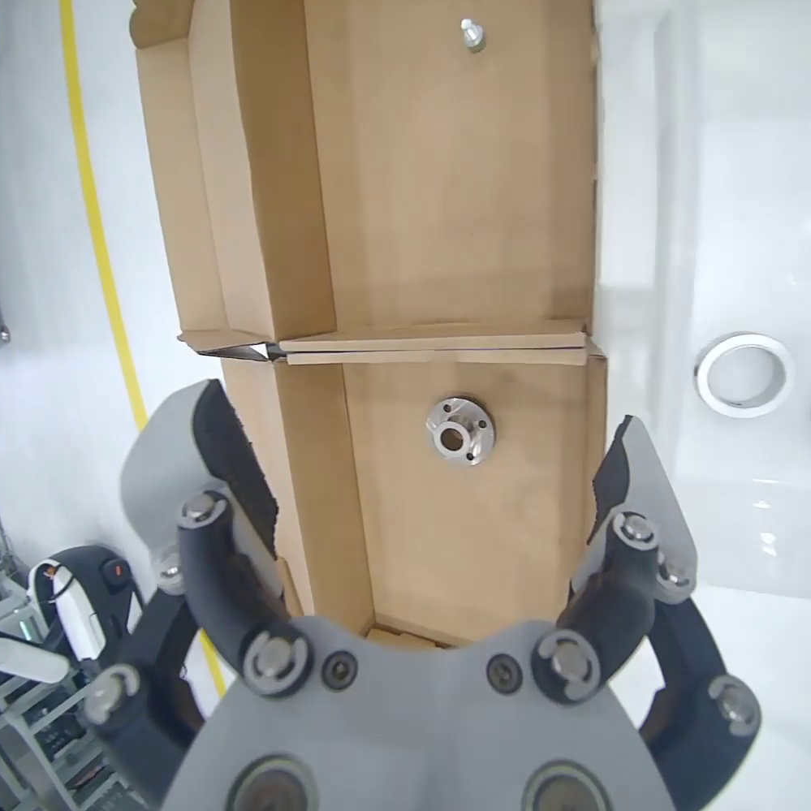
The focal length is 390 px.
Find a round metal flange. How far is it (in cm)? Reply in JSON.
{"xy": [459, 430], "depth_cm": 28.9}
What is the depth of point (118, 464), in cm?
190.1
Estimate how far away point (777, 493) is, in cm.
23.2
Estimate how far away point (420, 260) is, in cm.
29.3
